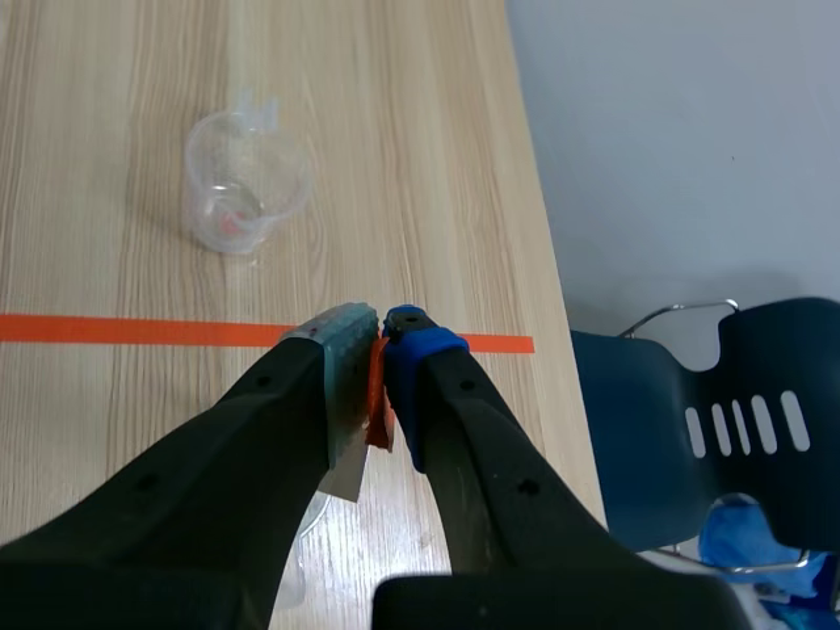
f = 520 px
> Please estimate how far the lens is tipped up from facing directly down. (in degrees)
35°.
